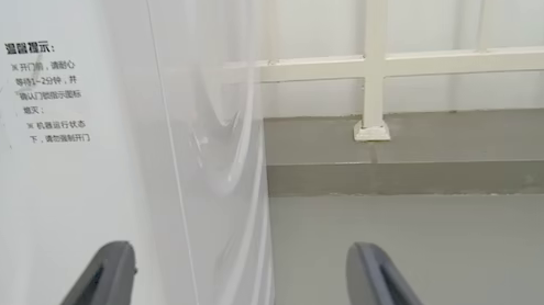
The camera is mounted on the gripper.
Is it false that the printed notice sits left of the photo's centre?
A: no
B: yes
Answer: A
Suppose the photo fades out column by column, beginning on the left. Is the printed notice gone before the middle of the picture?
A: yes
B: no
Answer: A
